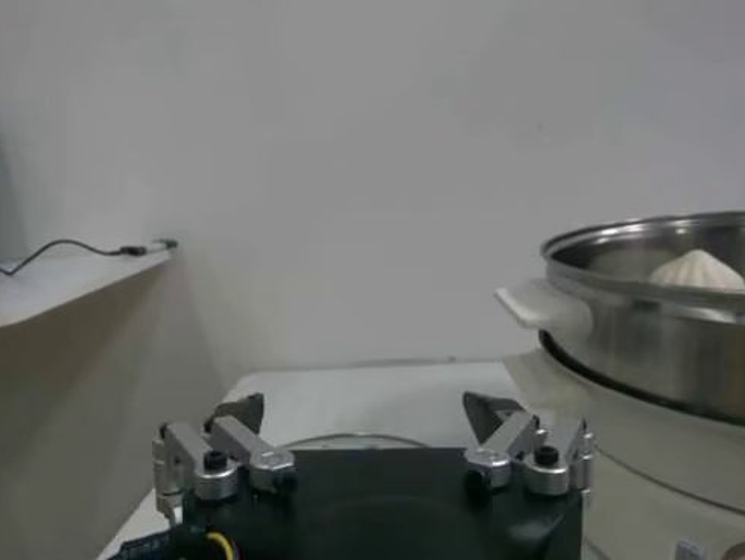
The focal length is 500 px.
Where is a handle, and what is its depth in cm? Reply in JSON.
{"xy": [545, 309], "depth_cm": 33.0}
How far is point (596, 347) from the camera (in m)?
0.316
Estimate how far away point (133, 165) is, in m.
0.737
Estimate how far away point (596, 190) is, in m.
0.659
